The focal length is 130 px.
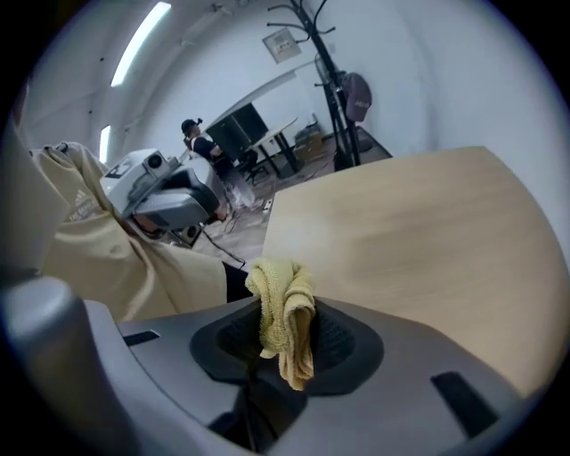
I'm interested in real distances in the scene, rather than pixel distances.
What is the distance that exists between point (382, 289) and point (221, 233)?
241.6 centimetres

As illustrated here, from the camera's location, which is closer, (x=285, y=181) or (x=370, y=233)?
(x=370, y=233)

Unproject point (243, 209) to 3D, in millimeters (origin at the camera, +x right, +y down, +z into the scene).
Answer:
(-760, -331, 2346)

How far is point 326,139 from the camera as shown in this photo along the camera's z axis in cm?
277.0

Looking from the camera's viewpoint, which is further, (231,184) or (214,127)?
(231,184)

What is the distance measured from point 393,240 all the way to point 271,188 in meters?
2.35

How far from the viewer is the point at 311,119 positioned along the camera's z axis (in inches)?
99.67

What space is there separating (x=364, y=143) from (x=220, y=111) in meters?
3.34

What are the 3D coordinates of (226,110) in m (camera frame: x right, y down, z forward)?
(-1.430, -2.832, 2.491)

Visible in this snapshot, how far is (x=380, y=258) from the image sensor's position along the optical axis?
0.26 metres

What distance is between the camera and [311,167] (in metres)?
2.30

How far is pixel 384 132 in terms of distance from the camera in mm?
1422

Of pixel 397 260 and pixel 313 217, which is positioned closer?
pixel 397 260

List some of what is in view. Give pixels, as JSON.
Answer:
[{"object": "yellow cloth", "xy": [281, 303]}]

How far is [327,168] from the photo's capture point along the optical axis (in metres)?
2.08

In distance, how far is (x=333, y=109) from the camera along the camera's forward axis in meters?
0.72

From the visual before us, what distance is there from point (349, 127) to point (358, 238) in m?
0.95

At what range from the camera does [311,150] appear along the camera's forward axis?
2.69 m
